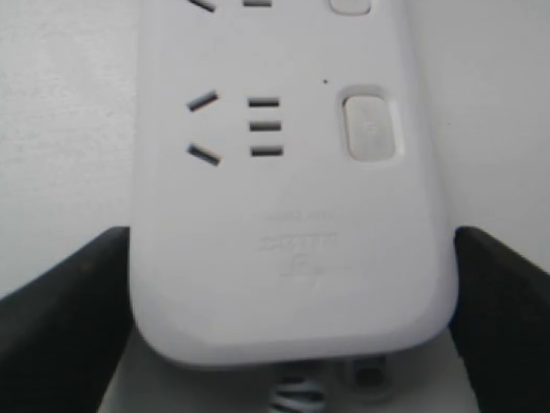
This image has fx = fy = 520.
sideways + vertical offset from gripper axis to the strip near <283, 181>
The alignment correction needed for the strip near <283, 181> in the end effector's frame is 0.003 meters left and 0.023 meters up.
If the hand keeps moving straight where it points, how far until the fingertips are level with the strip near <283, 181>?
Ignoring sideways offset, the strip near <283, 181> is ahead of the fingertips along the gripper's pointing direction by 0.008 meters.
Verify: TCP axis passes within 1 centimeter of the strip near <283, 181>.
No.
